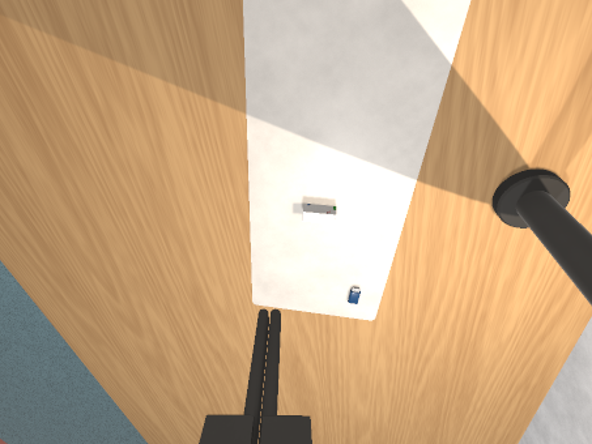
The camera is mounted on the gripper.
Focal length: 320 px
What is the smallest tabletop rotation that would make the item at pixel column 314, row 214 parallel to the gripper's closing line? 2°
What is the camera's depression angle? 53°
